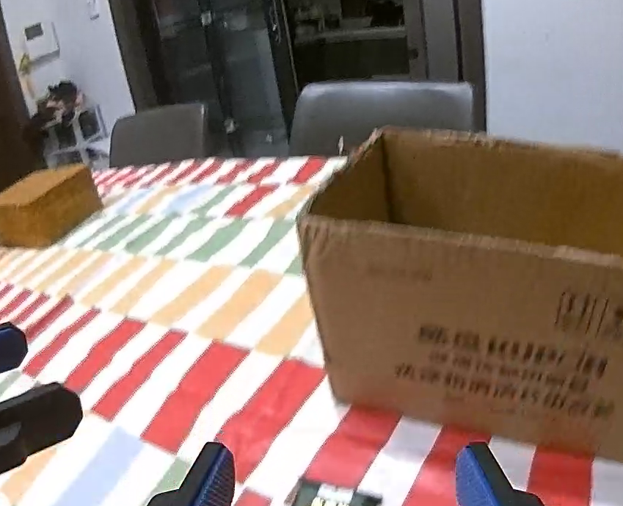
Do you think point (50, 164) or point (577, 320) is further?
point (50, 164)

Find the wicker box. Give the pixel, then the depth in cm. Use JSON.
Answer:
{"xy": [44, 205], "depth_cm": 68.8}

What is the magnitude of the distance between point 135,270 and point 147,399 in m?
0.242

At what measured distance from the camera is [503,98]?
4.075 feet

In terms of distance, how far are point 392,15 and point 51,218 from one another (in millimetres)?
3375

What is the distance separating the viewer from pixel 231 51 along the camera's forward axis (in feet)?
5.742

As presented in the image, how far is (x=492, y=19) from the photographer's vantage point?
1.131 m

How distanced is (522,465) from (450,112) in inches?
25.61

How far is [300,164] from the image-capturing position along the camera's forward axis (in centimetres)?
75.9

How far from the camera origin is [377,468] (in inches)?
10.22

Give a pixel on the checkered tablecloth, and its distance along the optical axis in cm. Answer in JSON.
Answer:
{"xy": [191, 336], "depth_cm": 41.1}

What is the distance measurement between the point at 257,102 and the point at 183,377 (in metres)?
1.658

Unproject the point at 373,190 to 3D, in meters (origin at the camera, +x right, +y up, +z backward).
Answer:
(0.045, 0.047, -0.332)

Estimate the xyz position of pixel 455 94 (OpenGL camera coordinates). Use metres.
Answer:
(0.247, 0.290, -0.745)

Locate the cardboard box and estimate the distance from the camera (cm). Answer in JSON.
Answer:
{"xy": [507, 322], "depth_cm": 20.3}

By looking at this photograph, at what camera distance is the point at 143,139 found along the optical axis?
3.405ft

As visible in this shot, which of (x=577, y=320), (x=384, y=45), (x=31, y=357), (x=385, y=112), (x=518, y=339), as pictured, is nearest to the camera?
(x=577, y=320)

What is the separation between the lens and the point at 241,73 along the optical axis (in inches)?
70.51

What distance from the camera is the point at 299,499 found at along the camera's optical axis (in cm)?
23.8

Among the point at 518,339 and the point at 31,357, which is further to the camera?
the point at 31,357
